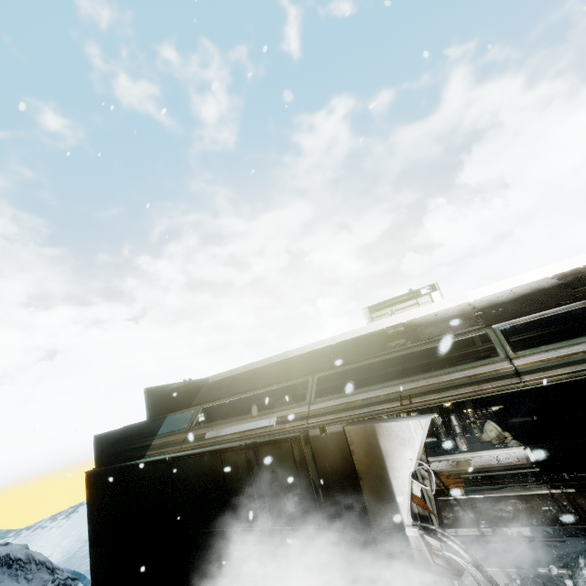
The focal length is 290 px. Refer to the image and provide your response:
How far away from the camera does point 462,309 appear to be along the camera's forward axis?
6.75 metres

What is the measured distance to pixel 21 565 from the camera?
10211mm

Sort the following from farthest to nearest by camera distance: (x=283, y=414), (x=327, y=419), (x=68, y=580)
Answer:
1. (x=68, y=580)
2. (x=283, y=414)
3. (x=327, y=419)

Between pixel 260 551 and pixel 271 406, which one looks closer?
pixel 260 551

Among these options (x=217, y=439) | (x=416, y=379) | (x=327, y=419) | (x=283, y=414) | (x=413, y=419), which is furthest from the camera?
(x=217, y=439)

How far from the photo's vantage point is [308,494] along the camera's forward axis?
16.9ft

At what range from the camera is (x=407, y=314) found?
303 inches

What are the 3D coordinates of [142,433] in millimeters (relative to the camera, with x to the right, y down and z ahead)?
(-4442, 4145, 8641)

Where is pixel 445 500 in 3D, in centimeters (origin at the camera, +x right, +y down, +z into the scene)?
(414, 563, 796)

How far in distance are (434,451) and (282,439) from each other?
7.67m

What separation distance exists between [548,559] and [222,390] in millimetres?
8067

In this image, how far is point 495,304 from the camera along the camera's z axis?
6.33 m

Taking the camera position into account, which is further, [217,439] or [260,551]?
[217,439]

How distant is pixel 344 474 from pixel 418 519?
124 centimetres

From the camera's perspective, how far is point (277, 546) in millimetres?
5305

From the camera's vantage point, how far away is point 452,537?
3836mm

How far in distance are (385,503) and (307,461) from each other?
4.80 feet

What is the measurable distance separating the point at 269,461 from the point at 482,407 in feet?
30.5

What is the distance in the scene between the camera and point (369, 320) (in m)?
10.8

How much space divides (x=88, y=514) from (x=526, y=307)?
12.0 metres

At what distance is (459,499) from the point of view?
25.7 ft

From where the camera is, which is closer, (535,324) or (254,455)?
(254,455)

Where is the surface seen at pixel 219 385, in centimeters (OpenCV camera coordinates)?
(-246, 307, 978)
